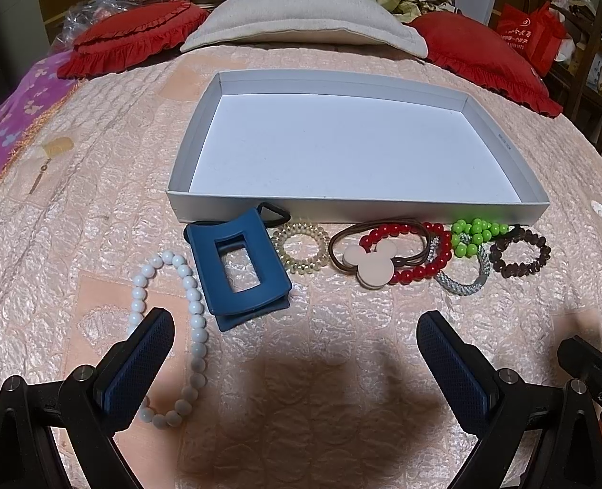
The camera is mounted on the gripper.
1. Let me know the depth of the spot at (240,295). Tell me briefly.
The depth of the spot at (240,295) is 158 millimetres.
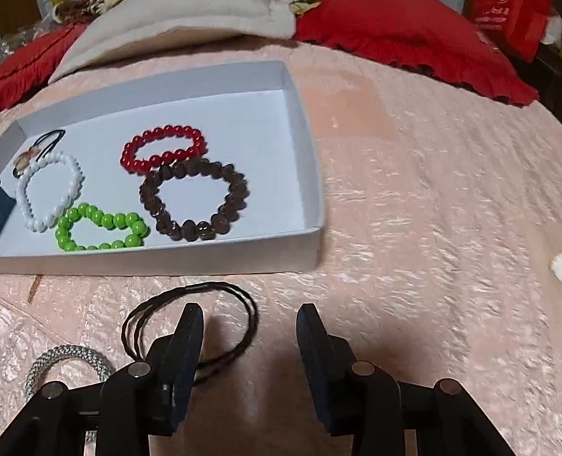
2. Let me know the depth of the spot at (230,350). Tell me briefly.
The depth of the spot at (230,350) is 125 millimetres.
